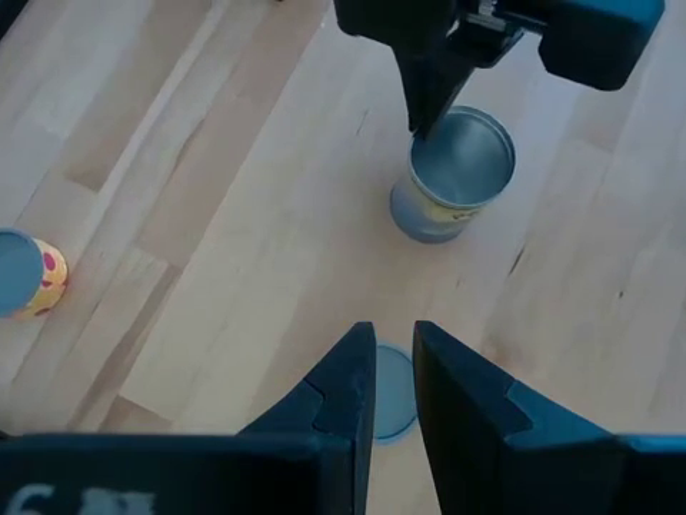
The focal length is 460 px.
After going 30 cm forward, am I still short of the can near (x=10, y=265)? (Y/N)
N
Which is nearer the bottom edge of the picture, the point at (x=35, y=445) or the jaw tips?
the point at (x=35, y=445)
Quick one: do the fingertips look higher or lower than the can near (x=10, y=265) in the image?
lower
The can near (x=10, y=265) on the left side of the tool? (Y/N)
Y
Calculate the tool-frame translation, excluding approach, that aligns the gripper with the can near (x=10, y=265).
left: 25.5 cm; down: 6.0 cm
